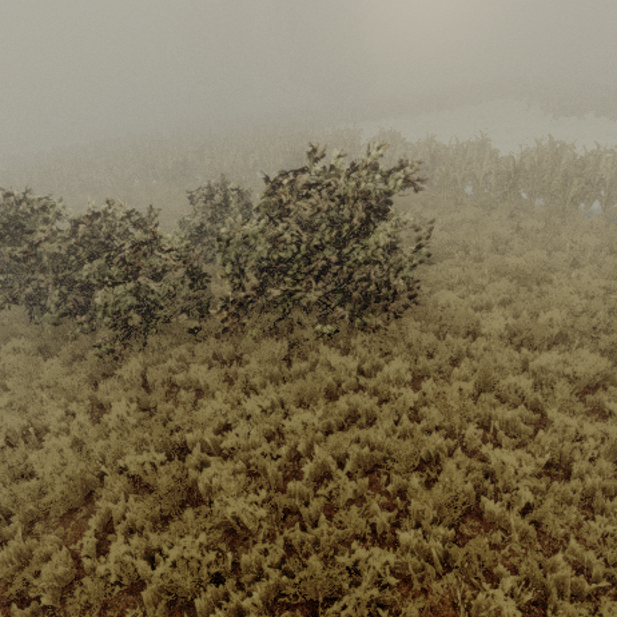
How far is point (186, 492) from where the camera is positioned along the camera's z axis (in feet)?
18.3

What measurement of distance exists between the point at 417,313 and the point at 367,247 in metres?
1.92

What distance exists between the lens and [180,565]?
4573 millimetres

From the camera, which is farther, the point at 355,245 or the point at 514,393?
the point at 355,245

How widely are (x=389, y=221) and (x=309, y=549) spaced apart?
20.1 ft

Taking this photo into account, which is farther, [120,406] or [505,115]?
[505,115]

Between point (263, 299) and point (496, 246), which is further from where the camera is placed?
point (496, 246)

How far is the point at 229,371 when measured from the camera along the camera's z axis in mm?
7872

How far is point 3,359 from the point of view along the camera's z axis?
27.1ft

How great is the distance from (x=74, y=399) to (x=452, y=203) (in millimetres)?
12804

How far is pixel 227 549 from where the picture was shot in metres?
5.04

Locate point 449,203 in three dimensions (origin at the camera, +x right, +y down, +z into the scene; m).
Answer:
(4.85, -3.57, 14.92)

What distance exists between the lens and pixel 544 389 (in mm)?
6398

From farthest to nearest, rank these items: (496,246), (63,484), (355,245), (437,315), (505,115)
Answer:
(505,115) > (496,246) > (437,315) > (355,245) > (63,484)

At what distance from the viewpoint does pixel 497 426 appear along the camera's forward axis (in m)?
5.96

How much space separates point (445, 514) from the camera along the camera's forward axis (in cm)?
489

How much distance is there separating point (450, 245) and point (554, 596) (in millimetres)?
9422

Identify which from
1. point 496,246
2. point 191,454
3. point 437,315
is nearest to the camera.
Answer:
point 191,454

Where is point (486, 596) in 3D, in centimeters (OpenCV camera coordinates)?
(184, 298, 428)
